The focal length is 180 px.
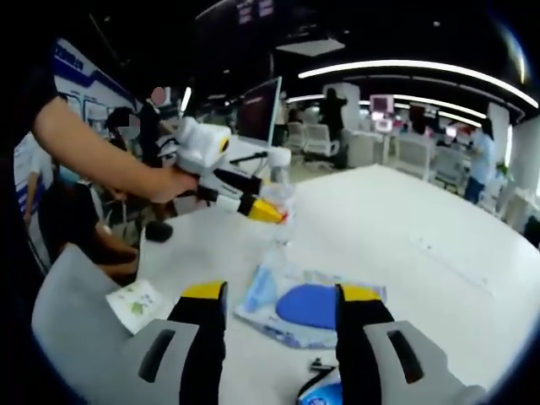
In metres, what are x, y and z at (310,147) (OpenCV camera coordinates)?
(0.672, -1.174, 3.445)

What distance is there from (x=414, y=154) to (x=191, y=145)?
8.495 feet

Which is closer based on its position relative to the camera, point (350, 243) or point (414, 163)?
point (350, 243)

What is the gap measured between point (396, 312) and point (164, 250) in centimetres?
48.0

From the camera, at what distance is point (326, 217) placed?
45.8 cm

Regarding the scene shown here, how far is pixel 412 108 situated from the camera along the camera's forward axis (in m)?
2.117

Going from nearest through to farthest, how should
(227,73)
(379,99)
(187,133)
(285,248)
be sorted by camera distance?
1. (187,133)
2. (285,248)
3. (379,99)
4. (227,73)

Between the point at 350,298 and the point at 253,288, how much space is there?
7.75 inches

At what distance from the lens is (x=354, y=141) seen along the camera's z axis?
3.118 meters

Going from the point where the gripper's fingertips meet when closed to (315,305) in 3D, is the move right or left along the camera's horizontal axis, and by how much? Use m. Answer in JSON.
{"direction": "right", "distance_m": 0.042}

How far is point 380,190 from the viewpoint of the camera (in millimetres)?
607

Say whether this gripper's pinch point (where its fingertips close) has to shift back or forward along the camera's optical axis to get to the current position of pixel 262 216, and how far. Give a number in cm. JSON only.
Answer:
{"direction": "forward", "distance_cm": 13.1}

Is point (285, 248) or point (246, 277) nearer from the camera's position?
point (246, 277)

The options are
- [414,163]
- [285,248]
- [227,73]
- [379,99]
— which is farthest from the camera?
[227,73]

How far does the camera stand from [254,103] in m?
0.624

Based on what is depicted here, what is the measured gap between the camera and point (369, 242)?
0.353 meters

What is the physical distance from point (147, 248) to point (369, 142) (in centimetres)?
362.0

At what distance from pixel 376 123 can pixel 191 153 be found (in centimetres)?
359.8

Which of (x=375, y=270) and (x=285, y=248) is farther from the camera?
(x=285, y=248)

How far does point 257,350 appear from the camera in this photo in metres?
0.173

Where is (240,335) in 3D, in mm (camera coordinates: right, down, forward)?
(-51, 178, 193)

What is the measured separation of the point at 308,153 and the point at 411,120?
2.228m

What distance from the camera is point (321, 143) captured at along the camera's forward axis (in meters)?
3.202

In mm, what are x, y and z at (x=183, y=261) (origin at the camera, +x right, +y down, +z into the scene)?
(-196, 117, 322)

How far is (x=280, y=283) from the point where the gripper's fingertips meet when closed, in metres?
0.158

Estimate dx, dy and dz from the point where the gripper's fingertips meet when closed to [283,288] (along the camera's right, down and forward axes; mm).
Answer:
(-3, 75, 133)

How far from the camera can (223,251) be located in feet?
1.167
